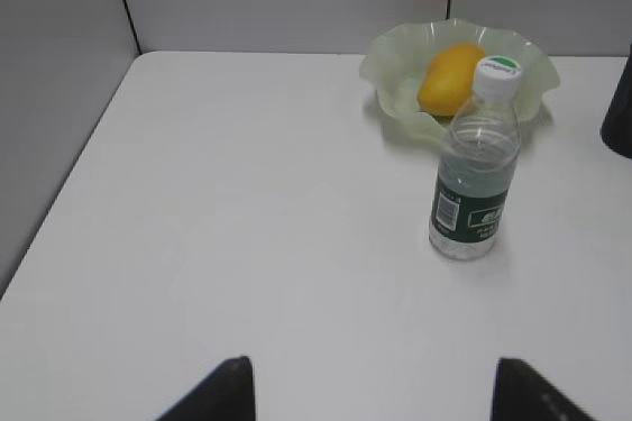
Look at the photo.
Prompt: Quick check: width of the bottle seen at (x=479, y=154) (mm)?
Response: 55 mm

